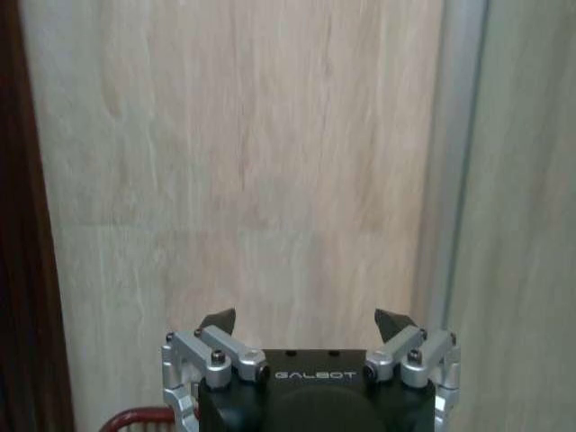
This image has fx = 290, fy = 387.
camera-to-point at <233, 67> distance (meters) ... 0.360
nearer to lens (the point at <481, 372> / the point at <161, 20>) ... point at <161, 20>
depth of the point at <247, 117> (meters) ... 0.371
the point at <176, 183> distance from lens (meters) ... 0.377
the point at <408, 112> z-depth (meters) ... 0.385
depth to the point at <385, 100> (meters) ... 0.381
